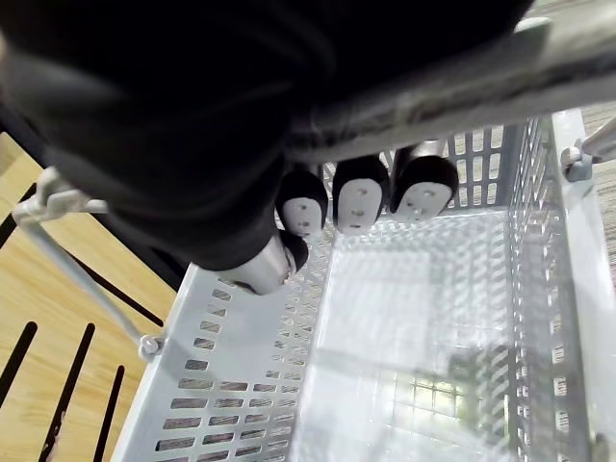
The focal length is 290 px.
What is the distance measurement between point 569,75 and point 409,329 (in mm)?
297

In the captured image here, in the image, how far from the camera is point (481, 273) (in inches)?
11.82

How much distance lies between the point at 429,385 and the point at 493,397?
51mm

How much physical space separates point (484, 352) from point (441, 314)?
1.94 inches

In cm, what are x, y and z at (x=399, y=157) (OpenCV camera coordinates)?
(3.3, -2.9, 9.9)

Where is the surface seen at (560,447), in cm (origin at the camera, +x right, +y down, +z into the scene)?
(13.6, 10.8, 14.9)

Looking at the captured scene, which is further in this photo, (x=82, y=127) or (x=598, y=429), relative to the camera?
(x=598, y=429)

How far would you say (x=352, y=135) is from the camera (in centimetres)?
6.7

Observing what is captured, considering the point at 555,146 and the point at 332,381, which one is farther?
the point at 332,381

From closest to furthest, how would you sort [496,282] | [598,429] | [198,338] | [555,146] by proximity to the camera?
1. [598,429]
2. [555,146]
3. [198,338]
4. [496,282]

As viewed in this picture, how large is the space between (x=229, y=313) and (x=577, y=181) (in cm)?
22.3

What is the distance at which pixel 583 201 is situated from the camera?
0.125 meters

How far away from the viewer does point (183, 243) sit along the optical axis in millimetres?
72

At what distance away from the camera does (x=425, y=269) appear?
1.080 feet

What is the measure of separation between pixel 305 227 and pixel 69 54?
3.03 inches

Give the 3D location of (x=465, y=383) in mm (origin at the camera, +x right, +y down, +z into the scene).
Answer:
(150, 130, 268)

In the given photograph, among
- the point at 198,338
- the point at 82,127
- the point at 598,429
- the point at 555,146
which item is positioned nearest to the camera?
the point at 82,127

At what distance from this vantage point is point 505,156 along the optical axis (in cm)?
26.5

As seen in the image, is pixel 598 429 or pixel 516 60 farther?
pixel 598 429

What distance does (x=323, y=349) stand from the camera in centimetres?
33.9

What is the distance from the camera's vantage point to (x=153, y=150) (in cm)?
5.1

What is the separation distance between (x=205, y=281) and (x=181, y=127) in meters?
0.173

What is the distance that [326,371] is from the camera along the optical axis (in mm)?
325
